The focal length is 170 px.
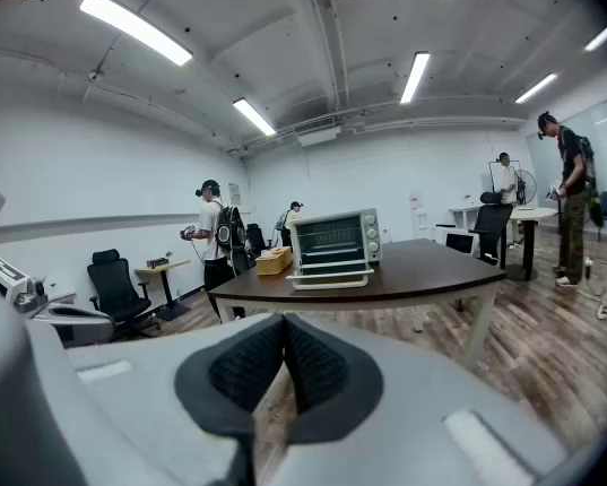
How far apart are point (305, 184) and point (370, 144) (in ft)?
6.211

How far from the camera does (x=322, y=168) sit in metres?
4.059

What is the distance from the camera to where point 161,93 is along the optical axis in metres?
1.496

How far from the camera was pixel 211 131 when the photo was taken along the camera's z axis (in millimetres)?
2641

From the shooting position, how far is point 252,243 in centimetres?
425.4

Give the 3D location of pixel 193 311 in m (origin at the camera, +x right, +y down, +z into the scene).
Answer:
(-1.592, 1.043, 2.158)

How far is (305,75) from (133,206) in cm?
346.6

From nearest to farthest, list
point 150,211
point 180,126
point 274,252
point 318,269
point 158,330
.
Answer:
point 318,269
point 274,252
point 158,330
point 150,211
point 180,126

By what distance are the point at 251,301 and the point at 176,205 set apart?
2784 mm

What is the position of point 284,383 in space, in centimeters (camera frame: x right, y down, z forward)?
(-10.6, 94.1, 96.9)

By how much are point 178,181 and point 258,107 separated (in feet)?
7.104

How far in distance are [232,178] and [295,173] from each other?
1.641 metres

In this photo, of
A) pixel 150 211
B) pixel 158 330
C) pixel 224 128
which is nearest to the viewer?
pixel 158 330

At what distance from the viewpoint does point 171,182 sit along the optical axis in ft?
7.564

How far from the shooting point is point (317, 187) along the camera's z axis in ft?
13.706

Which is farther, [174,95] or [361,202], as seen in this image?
[361,202]

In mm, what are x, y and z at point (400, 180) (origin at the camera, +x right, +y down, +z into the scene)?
(2322, -1440, 3659)

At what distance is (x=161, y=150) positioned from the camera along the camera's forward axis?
2048mm

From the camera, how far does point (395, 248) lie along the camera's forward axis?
1042 mm

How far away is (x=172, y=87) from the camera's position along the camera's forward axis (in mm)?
1518

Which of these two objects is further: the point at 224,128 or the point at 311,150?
the point at 311,150

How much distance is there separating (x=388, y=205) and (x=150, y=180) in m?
4.761

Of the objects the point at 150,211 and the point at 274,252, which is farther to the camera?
the point at 150,211
